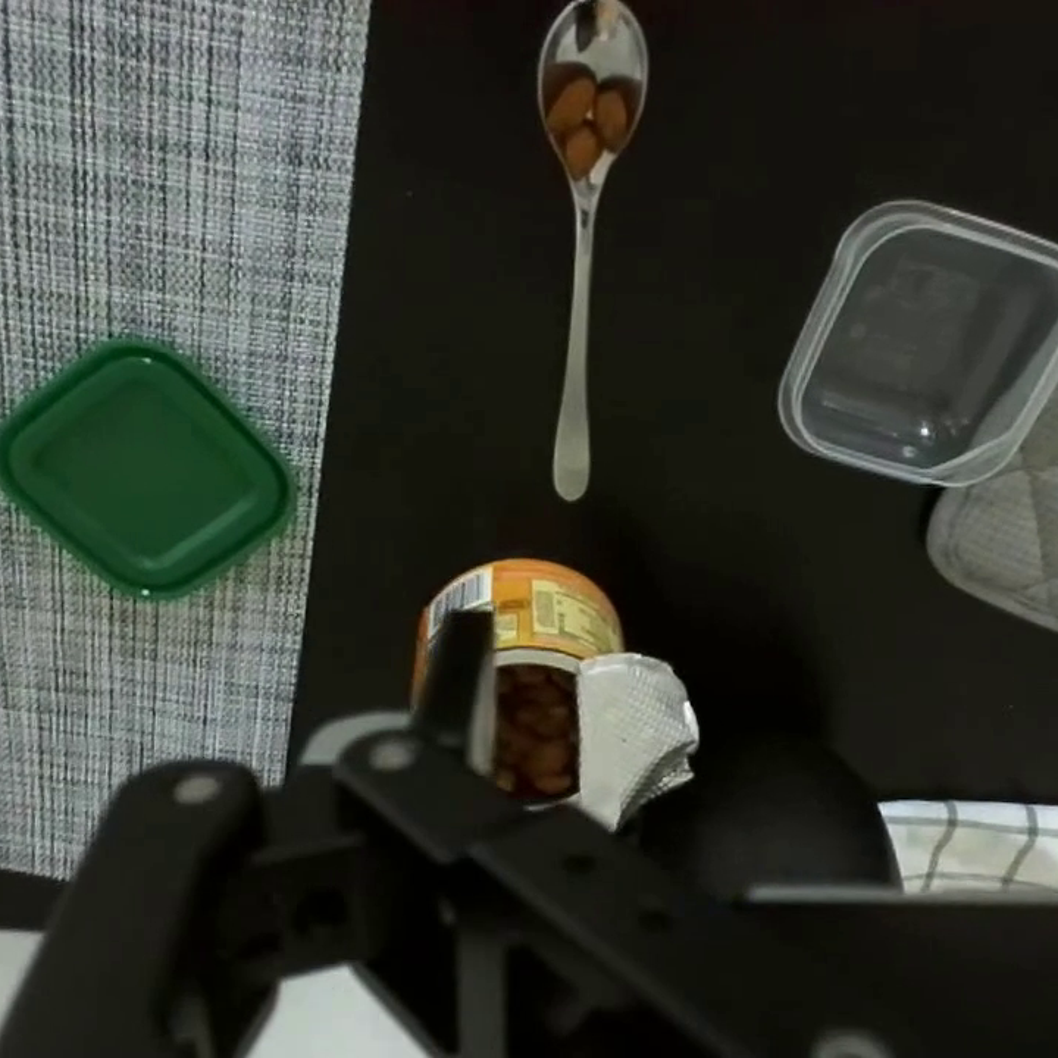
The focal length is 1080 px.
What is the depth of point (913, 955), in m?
0.089
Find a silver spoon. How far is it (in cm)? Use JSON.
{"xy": [589, 71], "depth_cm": 32.9}
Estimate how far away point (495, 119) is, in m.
0.339
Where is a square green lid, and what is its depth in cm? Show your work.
Pixel: (138, 468)
Edge pixels: (50, 380), (233, 563)
Apparent size = √((233 − 50)² + (563 − 380)²) = 259 px
Real size ≈ 9.0 cm
Distance = focal length × real size ÷ apparent size = 1080 × 9.0 ÷ 259 = 37.5 cm
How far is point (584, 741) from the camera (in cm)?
38.7
